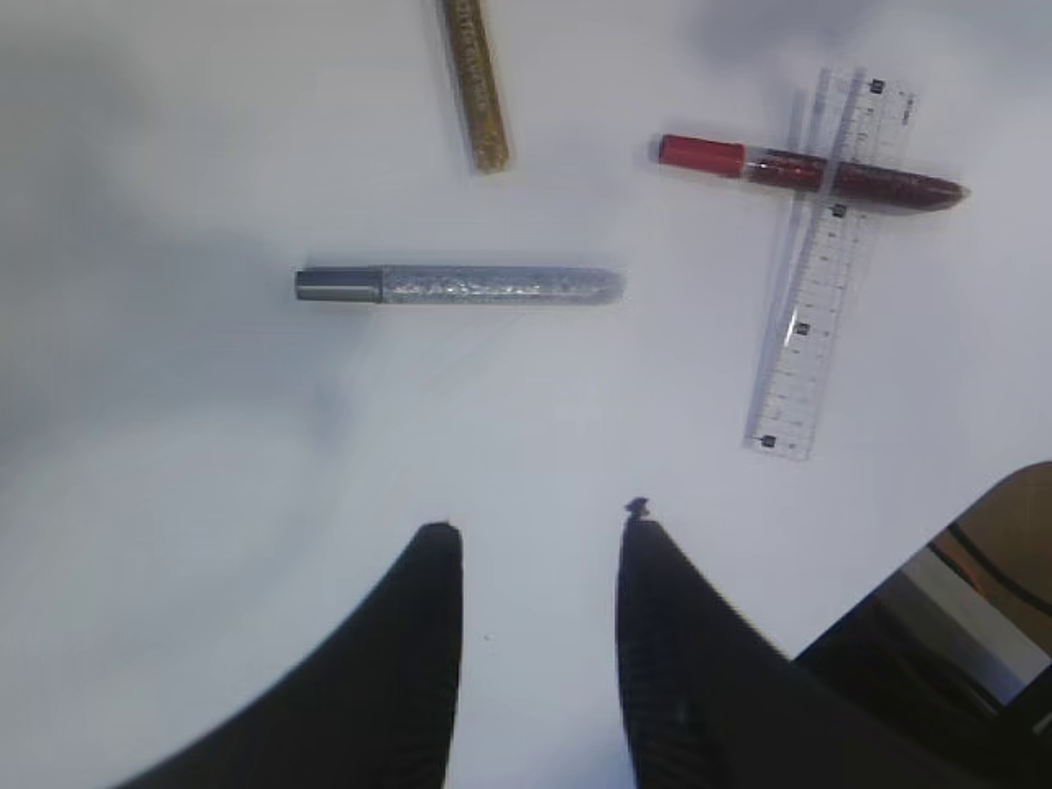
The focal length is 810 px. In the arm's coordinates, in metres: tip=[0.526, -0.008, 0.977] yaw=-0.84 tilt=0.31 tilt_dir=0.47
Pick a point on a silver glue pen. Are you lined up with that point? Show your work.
Silver glue pen: at (364, 283)
Where the gripper would land: (490, 410)
Offset right in the image: about -0.050 m
Offset up in the image: about 0.051 m
Image right, in the arm's axes = (cos(yaw), sin(yaw)) = (cos(-0.84), sin(-0.84)) = (0.667, -0.745)
Image up, in the arm's axes = (-sin(yaw), cos(yaw)) = (0.745, 0.667)
Move = offset right * image right + offset up * image up = -0.050 * (0.667, -0.745) + 0.051 * (0.745, 0.667) = (0.005, 0.071) m
Target = tip + move = (0.526, -0.008) + (0.005, 0.071) = (0.531, 0.063) m
Length of the move = sqrt(0.005^2 + 0.071^2) = 0.071 m
Lined up (within 0.02 m)? 0.071 >= 0.02, so no
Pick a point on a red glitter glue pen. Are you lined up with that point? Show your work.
Red glitter glue pen: at (761, 165)
Where the gripper would land: (490, 410)
Offset right in the image: about 0.108 m
Offset up in the image: about 0.099 m
Image right, in the arm's axes = (cos(yaw), sin(yaw)) = (cos(-0.84), sin(-0.84)) = (0.667, -0.745)
Image up, in the arm's axes = (-sin(yaw), cos(yaw)) = (0.745, 0.667)
Move = offset right * image right + offset up * image up = 0.108 * (0.667, -0.745) + 0.099 * (0.745, 0.667) = (0.146, -0.014) m
Target = tip + move = (0.526, -0.008) + (0.146, -0.014) = (0.672, -0.022) m
Length of the move = sqrt(0.146^2 + (-0.014)^2) = 0.147 m
Lined up (within 0.02 m)? 0.147 >= 0.02, so no
